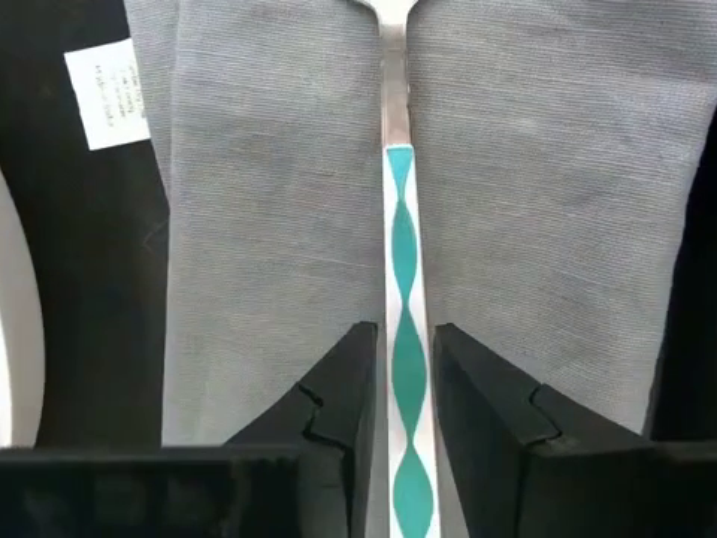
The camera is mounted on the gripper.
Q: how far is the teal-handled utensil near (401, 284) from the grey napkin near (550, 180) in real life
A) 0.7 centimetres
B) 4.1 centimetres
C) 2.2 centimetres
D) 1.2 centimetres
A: B
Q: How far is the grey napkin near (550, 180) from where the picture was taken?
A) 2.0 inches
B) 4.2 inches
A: B
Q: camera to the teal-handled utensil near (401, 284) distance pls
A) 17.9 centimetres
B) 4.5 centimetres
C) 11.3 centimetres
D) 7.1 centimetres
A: C
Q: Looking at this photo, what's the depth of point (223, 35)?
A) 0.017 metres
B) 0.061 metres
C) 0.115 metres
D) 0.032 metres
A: C
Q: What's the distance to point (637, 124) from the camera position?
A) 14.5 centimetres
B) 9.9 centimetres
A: B
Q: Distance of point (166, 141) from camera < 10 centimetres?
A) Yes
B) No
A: B
